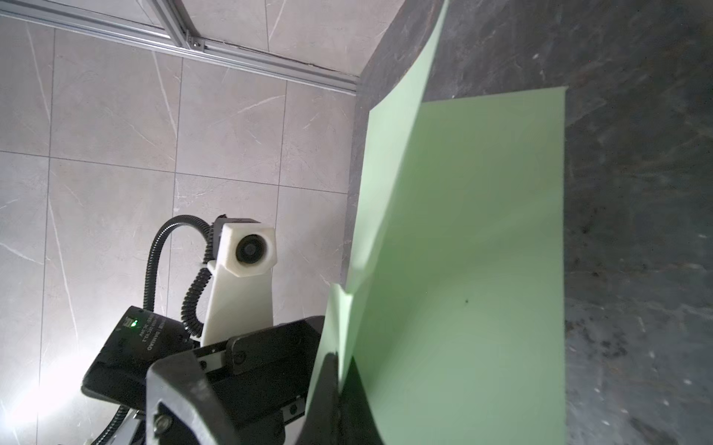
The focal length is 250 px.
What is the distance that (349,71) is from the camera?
25.91 inches

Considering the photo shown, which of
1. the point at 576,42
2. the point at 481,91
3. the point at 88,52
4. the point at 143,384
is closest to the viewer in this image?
the point at 576,42

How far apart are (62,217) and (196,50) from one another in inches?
18.64

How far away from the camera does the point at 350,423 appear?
0.201 ft

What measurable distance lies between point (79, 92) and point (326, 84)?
0.568m

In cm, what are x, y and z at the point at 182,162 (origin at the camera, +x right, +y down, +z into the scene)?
(-39.5, -14.1, 61.9)

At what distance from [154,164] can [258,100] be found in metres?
0.293

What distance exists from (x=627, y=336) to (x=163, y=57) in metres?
0.850

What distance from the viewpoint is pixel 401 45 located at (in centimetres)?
39.0

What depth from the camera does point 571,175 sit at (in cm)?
14.7

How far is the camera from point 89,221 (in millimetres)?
579

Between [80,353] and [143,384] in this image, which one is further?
[80,353]

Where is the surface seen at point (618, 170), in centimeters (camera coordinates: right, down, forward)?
(14.1, -2.5, 12.7)

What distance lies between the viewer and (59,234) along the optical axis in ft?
1.861

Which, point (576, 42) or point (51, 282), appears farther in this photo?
point (51, 282)

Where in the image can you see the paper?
(463, 231)

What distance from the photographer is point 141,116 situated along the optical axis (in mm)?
591

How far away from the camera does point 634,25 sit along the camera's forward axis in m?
0.125
